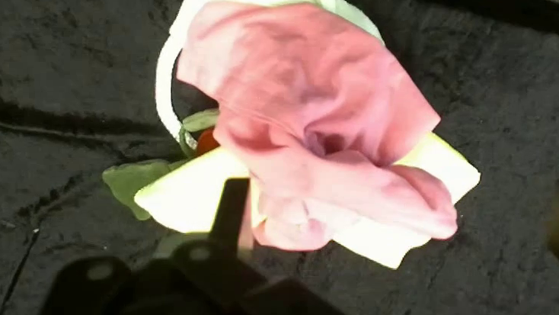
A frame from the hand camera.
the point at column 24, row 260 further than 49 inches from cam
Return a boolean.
false
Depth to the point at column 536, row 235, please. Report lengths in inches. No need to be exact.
about 24 inches
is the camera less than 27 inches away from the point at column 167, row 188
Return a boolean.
true
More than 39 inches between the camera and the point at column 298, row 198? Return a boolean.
false
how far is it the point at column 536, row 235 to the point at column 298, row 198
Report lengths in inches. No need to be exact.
about 13 inches
